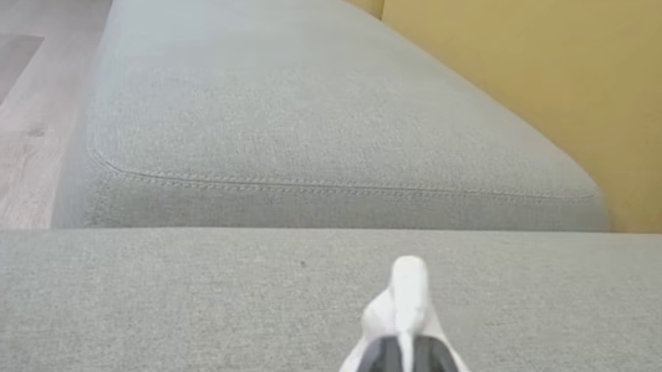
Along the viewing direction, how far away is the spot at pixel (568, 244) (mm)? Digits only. 411
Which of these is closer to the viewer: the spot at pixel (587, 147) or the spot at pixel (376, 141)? spot at pixel (376, 141)
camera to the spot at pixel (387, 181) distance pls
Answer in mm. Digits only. 580
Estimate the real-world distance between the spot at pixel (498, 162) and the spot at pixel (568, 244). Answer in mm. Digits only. 234
